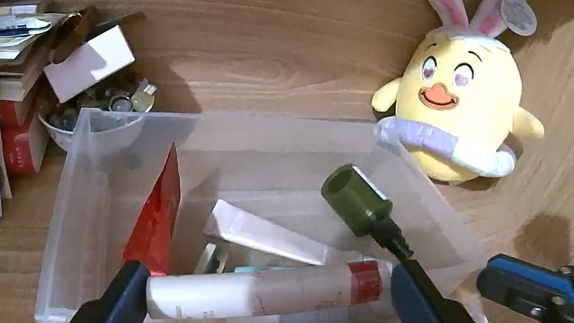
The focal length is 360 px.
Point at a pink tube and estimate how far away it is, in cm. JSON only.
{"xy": [266, 232], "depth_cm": 26.6}
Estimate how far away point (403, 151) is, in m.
0.29
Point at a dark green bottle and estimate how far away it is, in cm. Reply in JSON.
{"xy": [357, 204], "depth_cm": 28.2}
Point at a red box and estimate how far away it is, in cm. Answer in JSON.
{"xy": [155, 224], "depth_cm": 19.2}
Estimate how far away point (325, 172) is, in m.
0.33
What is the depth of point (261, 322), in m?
0.17
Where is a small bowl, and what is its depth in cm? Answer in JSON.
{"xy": [59, 134], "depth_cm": 25.1}
